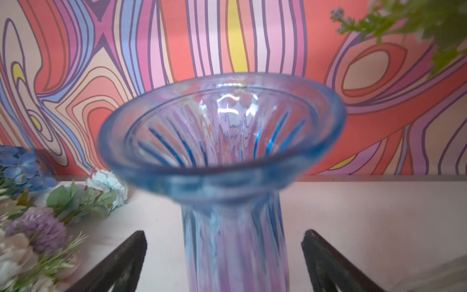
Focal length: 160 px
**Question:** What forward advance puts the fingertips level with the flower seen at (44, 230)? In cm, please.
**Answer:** around 7.6cm

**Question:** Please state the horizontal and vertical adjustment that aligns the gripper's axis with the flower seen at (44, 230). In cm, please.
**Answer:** left: 21.8cm; down: 9.0cm

